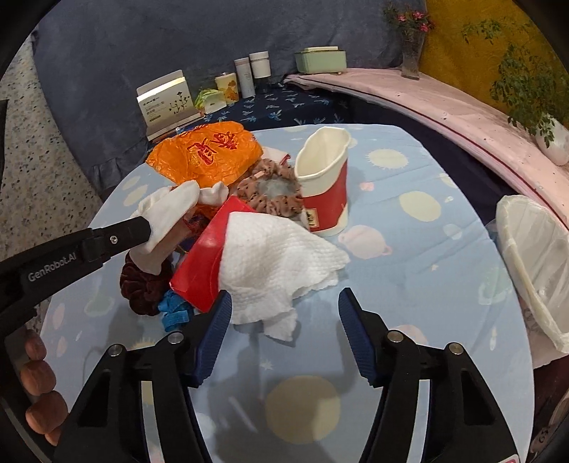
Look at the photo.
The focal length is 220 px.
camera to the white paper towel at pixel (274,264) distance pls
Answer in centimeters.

16.7

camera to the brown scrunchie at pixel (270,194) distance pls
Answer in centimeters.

23.1

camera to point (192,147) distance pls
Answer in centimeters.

20.4

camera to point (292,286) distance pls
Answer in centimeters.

16.2

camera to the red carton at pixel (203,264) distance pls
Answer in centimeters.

15.6

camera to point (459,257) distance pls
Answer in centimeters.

17.0

